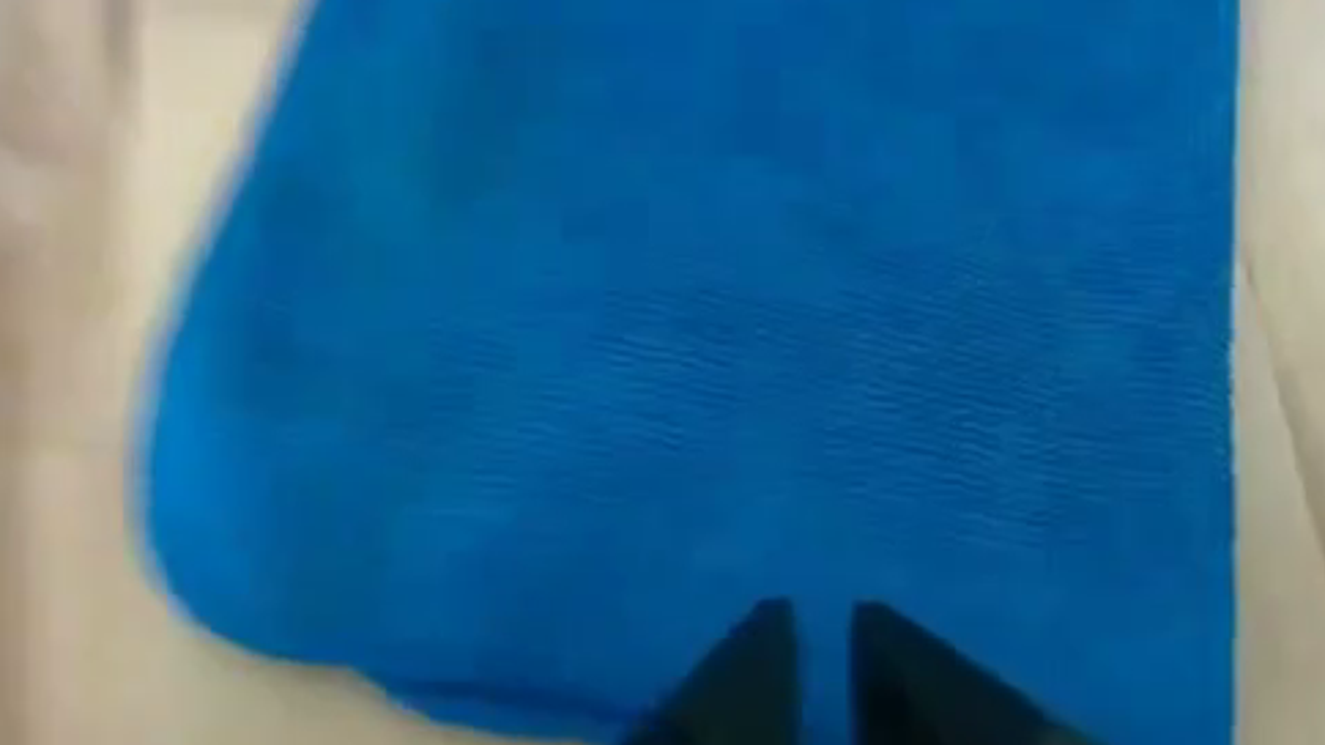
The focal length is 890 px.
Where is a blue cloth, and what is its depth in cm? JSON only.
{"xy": [710, 308], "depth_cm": 13.1}
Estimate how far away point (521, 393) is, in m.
0.124
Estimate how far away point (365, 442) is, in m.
0.118
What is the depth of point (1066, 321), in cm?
14.2
